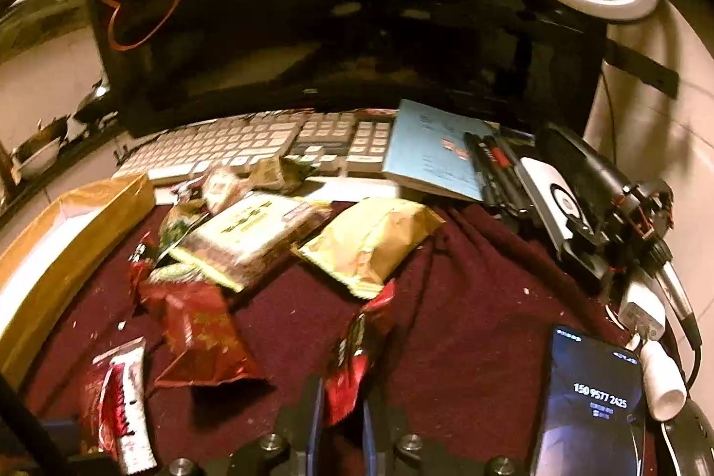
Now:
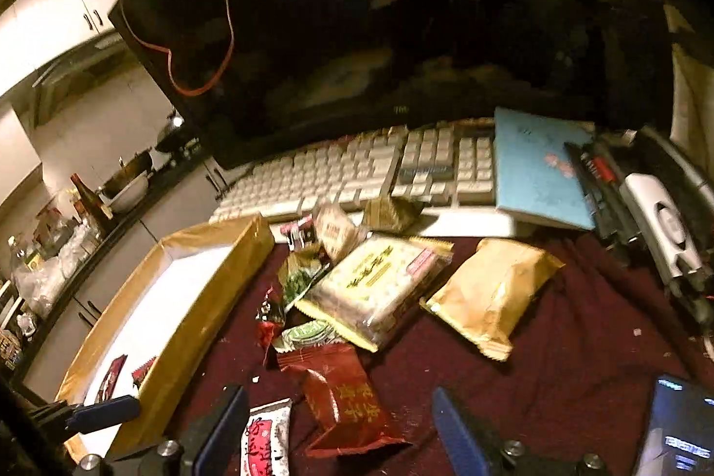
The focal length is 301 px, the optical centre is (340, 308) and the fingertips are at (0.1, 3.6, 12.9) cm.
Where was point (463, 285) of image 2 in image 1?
[336, 231]
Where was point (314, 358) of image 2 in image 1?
[175, 291]
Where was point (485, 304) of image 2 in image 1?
[357, 245]
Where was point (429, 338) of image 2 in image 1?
[298, 282]
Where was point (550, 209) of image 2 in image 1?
[437, 179]
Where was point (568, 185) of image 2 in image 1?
[460, 164]
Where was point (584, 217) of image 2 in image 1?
[473, 190]
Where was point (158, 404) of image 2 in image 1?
[16, 351]
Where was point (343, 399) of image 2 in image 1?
[197, 324]
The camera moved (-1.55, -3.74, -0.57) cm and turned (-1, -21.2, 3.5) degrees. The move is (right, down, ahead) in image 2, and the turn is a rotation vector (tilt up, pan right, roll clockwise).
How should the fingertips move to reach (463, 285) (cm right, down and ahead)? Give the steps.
Same point in image 1: (336, 231)
Lens distortion: small
Without the rotation = (336, 231) rotated by (1, 21.2, -3.5) degrees = (447, 217)
Shift in y = 217 - 285 = -68 px
Pixels from centre = 217 - 308 = -91 px
Depth = (focal length · move down - pixels from centre · move ahead) / shift = (301 · (-3.74) - (-91) · (-0.57)) / (-68) = (-1125.74 - 51.87) / (-68) = -1177.61 / (-68) = 17.3 cm
Right of the camera ≈ 7.5 cm
Down from the camera ≈ -1.4 cm
Offset = (right, down, depth) - fingertips = (7.5, -1.4, 17.3) - (0.1, 3.6, 12.9) = (7.4, -5.0, 4.4) cm
Would closing now pinch that exact spot? no
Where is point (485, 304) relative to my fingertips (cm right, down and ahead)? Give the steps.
Same point in image 1: (357, 245)
Lens distortion: small
Without the rotation = (357, 245) rotated by (1, 21.2, -3.5) degrees = (472, 229)
Shift in y = 229 - 304 = -75 px
Pixels from centre = 229 - 308 = -79 px
Depth = (focal length · move down - pixels from centre · move ahead) / shift = (301 · (-3.74) - (-79) · (-0.57)) / (-75) = (-1125.74 - 45.03) / (-75) = -1170.77 / (-75) = 15.6 cm
Right of the camera ≈ 8.1 cm
Down from the camera ≈ -0.2 cm
Offset = (right, down, depth) - fingertips = (8.1, -0.2, 15.6) - (0.1, 3.6, 12.9) = (8.0, -3.8, 2.7) cm
Would closing now pinch that exact spot? no
